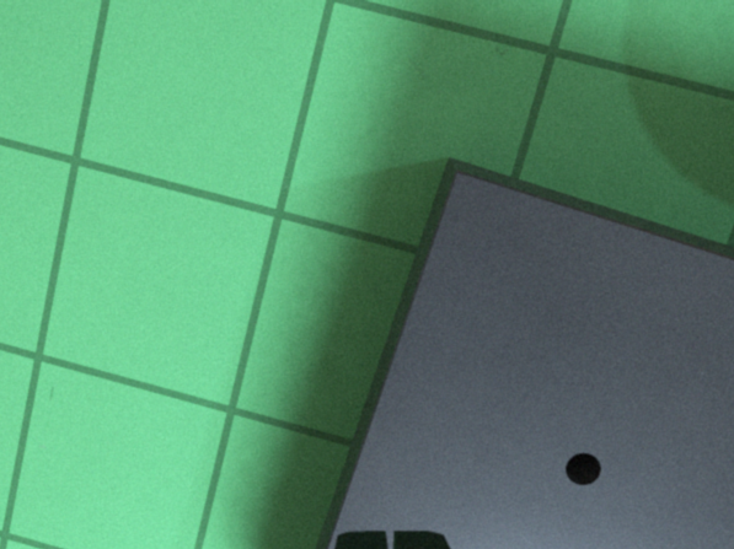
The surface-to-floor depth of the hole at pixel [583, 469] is 0.013m.
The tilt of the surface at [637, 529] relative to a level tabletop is 0°.
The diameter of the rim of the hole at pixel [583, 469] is 0.007m.
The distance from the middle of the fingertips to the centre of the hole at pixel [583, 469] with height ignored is 0.046m.
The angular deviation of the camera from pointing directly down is 11°.
